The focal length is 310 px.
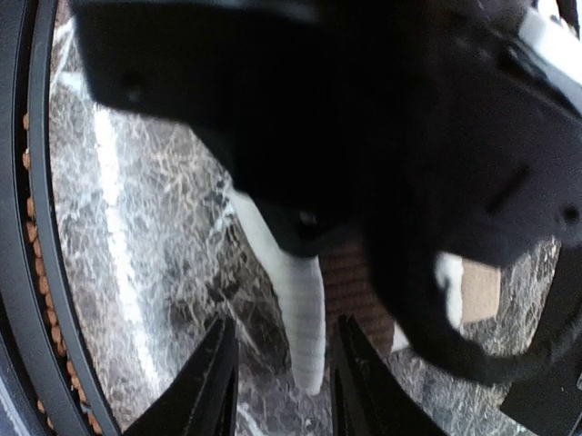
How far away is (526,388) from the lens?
0.18 metres

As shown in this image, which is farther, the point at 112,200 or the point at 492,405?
the point at 492,405

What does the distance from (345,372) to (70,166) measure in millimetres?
126

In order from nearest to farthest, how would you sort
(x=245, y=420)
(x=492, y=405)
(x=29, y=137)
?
(x=29, y=137)
(x=245, y=420)
(x=492, y=405)

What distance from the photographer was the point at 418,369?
16.0 centimetres

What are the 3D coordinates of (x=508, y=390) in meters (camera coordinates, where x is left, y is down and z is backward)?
(-0.199, 0.150, -0.194)

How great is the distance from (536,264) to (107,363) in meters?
0.29

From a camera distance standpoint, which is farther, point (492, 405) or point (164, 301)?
point (492, 405)

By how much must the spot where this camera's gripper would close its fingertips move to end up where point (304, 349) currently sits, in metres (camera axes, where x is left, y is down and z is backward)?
(-0.008, 0.024, -0.041)

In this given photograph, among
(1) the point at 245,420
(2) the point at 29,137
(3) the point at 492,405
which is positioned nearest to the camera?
(2) the point at 29,137

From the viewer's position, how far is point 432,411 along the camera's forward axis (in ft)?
0.55

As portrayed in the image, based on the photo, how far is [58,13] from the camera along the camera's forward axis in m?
0.10

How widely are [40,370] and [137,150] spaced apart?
0.12 metres

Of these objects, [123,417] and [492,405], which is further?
[492,405]

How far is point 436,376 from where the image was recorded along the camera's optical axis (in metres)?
0.17

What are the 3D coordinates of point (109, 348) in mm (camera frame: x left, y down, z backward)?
(77, 58, -117)

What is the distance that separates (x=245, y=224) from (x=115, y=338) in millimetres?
78

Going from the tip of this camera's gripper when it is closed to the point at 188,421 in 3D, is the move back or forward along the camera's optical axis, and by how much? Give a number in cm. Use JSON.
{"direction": "back", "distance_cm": 4.0}

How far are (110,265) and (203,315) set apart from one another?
0.04 m

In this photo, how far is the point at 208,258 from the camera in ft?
0.41

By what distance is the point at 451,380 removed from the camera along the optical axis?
6.68 inches

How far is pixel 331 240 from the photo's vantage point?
0.10 meters

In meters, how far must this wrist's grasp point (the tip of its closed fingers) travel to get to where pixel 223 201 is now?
0.06

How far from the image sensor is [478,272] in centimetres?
15.0

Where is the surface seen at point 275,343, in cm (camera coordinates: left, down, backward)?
(0.3, 5.8, -13.6)

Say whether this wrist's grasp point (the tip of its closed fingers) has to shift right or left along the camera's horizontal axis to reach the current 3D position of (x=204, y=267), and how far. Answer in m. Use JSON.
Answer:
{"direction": "left", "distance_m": 0.033}

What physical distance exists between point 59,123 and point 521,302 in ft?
1.01
